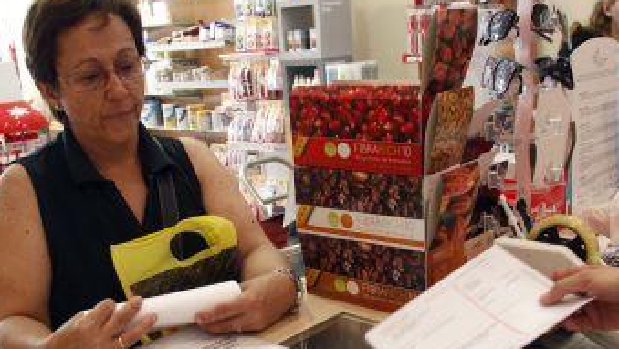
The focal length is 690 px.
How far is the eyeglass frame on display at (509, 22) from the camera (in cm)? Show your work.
Edge pixels: (480, 36), (566, 31)
True span ≈ 24.5 cm
Span in pixels = √((566 - 480)² + (36 - 31)²) = 86 px
Depth = focal length · true span / span in pixels = 690 · 24.5 / 86 = 196.6 cm
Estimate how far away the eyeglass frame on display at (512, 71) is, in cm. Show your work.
Edge pixels: (481, 77), (573, 75)
True span ≈ 26.1 cm
Span in pixels = √((573 - 481)² + (77 - 75)²) = 92 px
Depth = focal length · true span / span in pixels = 690 · 26.1 / 92 = 195.8 cm
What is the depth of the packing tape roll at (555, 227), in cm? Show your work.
Edge pixels: (529, 230), (602, 262)
True span ≈ 15.3 cm
Span in pixels = √((602 - 529)² + (262 - 230)²) = 80 px
Depth = focal length · true span / span in pixels = 690 · 15.3 / 80 = 132.0 cm
